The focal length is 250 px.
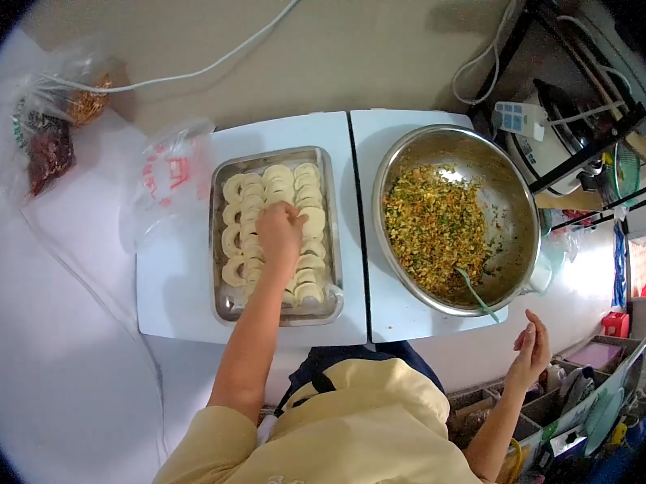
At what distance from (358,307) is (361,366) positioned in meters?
0.138

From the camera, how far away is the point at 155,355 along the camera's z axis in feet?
1.718

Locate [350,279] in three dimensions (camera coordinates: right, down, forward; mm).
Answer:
(56, 77, 501)

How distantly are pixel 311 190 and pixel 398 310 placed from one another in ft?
0.989

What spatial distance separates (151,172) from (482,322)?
881 millimetres

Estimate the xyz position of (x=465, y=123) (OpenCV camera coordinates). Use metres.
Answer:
(0.371, -0.312, 0.517)

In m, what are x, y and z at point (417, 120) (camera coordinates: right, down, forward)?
(0.231, -0.297, 0.522)

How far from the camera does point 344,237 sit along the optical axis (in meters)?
0.503

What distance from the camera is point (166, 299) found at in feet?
1.761

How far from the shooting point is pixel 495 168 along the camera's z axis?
471mm

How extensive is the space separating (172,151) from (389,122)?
556 millimetres

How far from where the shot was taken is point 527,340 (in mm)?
240

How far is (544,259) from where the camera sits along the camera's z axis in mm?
1066

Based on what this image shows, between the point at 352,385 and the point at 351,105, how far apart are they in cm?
64.7

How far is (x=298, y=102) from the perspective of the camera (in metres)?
0.601

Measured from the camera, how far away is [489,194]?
47.2 cm

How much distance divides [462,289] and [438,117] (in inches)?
16.52

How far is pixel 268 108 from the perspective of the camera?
597mm
